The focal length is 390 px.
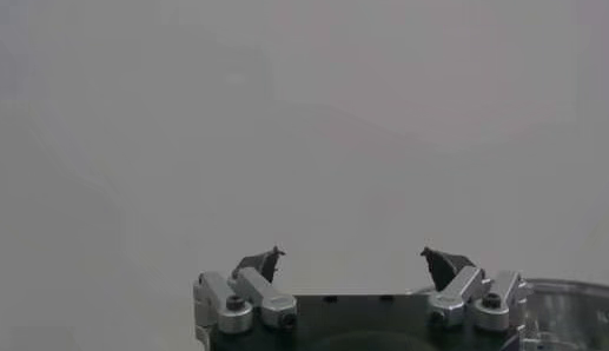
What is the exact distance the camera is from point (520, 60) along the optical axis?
23.67 inches

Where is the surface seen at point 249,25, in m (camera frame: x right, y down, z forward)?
(-0.087, -0.237, 0.613)

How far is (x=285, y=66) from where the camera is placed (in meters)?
0.62

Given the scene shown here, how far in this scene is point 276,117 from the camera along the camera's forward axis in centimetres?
62.5

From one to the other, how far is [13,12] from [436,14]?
65.9 centimetres

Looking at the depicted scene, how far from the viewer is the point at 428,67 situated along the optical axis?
60.9 centimetres

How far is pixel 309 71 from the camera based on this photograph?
617 millimetres

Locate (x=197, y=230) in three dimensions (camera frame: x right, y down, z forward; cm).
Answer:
(-17.2, 8.8, 64.1)

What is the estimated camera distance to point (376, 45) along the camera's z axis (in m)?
0.61

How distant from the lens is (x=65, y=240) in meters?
0.65

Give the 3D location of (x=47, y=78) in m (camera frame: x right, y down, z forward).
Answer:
(-0.400, -0.152, 0.627)

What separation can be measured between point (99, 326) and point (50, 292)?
3.74 inches

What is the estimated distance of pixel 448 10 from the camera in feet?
1.96

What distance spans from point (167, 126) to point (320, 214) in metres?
0.28

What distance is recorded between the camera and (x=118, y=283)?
2.127 feet

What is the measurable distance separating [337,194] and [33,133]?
1.603ft

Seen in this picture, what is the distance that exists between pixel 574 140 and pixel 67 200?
2.722 feet

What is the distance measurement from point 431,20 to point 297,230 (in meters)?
0.40
